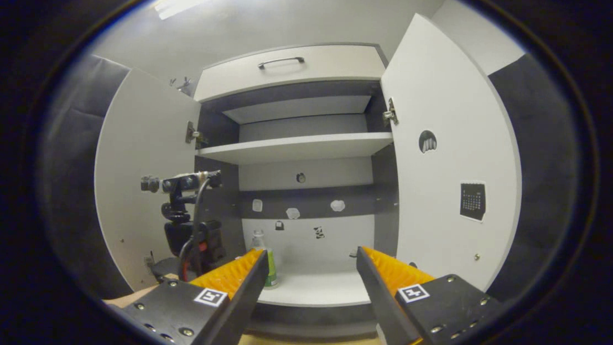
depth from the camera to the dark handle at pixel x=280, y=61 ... 371 mm
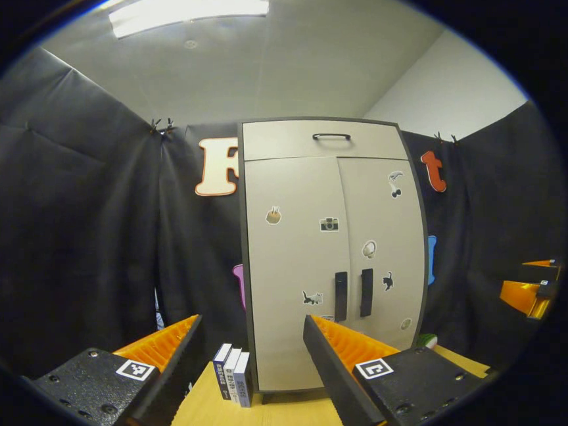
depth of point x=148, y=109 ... 1872 mm
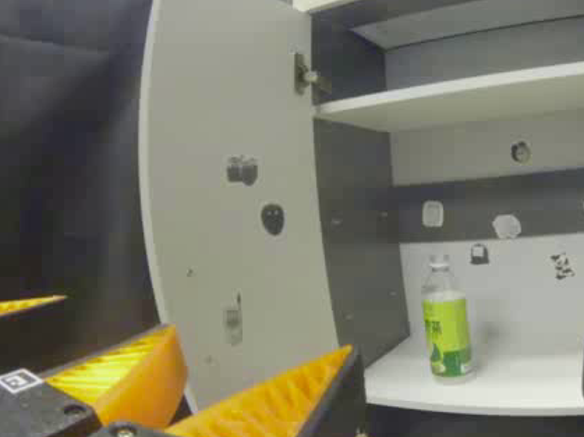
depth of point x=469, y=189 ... 750 mm
